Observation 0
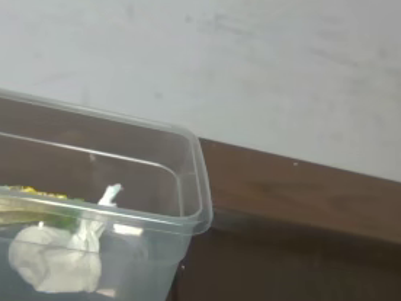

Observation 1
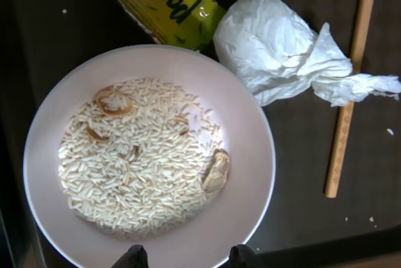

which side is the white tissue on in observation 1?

right

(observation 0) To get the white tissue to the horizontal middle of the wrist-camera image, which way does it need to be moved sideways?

right

